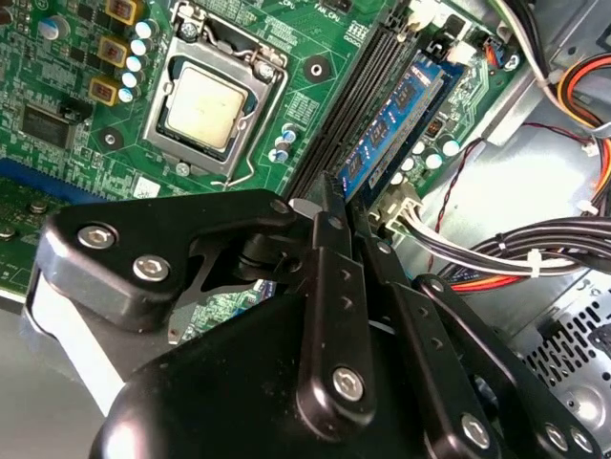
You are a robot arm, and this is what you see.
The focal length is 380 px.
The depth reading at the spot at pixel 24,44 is 0.163 meters.
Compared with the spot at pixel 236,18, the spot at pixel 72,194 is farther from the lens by 0.038 meters.
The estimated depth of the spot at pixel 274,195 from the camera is 0.123 meters.
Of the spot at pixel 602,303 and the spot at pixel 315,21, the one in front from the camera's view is the spot at pixel 315,21.
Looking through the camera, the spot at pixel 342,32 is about 0.160 meters away.
